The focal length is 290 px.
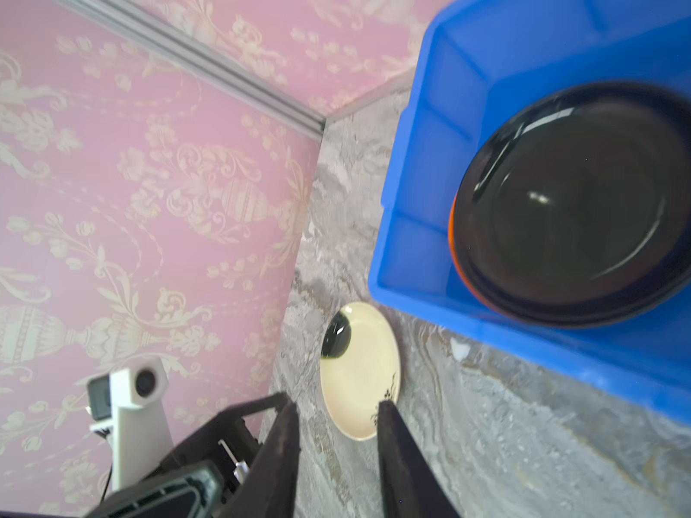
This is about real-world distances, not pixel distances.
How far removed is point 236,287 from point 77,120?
361mm

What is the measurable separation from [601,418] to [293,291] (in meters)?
0.468

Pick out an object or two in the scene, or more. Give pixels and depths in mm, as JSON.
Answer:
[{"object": "black plate", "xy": [594, 201], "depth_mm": 202}, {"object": "orange plate", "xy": [451, 230], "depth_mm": 276}]

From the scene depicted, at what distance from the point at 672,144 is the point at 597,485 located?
0.656ft

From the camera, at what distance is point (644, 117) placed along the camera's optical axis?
0.184m

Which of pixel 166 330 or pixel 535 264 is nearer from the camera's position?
pixel 535 264

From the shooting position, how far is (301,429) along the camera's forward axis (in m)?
0.469

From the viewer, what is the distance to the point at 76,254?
0.449m

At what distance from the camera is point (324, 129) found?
1.969 feet

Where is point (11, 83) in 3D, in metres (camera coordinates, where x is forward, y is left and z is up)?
(0.391, 0.476, 0.232)

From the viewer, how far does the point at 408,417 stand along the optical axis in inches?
12.47

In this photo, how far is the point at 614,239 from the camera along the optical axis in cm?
18.9

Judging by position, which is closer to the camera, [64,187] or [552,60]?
[552,60]

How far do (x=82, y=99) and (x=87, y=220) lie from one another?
177 millimetres

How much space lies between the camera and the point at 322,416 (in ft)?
1.420

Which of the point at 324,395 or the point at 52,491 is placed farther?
the point at 52,491

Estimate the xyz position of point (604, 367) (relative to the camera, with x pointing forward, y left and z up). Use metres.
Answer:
(0.130, -0.111, -0.043)

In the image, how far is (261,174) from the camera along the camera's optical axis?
0.613 m
